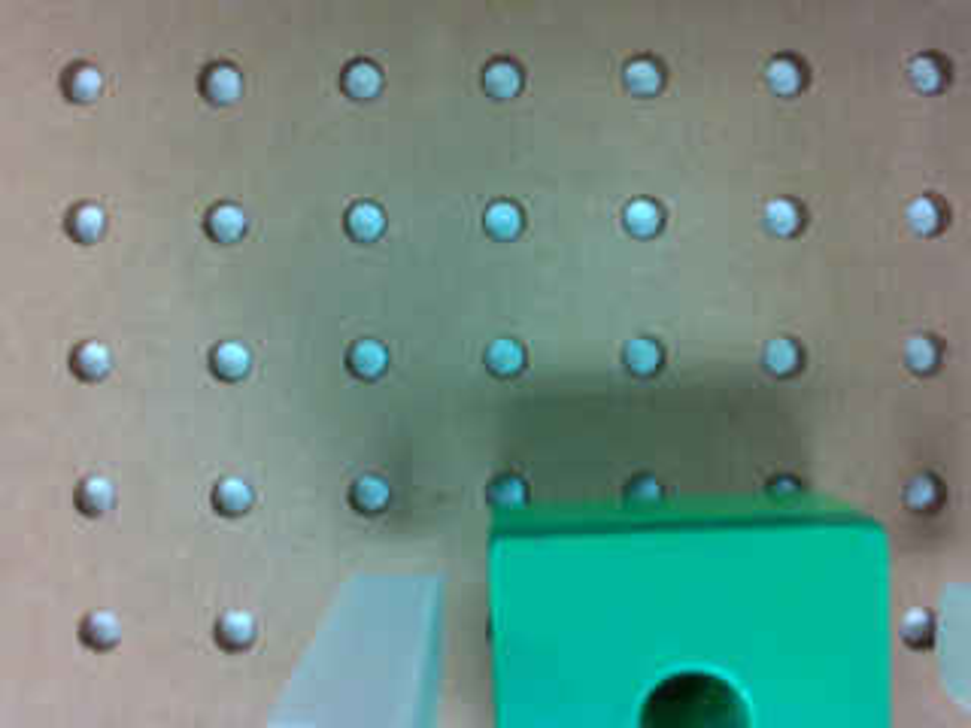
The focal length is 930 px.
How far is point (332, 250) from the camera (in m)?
0.168
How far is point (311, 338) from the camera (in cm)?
16.9
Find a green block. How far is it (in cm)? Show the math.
Pixel: (714, 611)
Edge pixels: (493, 609), (887, 609)
Size in the image = 887 - 493 = 394 px
Actual size ≈ 5.8 cm
Distance = focal length · actual size / size in the image = 930 · 5.8 / 394 = 13.7 cm
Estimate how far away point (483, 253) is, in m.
0.167
